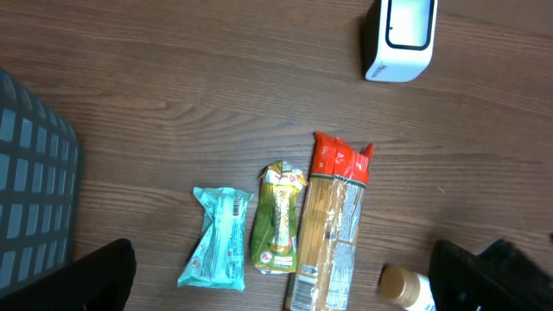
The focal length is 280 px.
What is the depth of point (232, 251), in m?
0.346
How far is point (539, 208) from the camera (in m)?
0.473
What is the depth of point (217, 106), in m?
0.412
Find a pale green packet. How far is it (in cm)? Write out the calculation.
Pixel: (213, 270)
Edge pixels: (210, 287), (219, 188)
Apparent size = √((219 − 210)² + (287 − 188)²) = 99 px
True size ≈ 12.1 cm
Distance = focal length × true size ÷ apparent size = 280 × 12.1 ÷ 99 = 34.2 cm
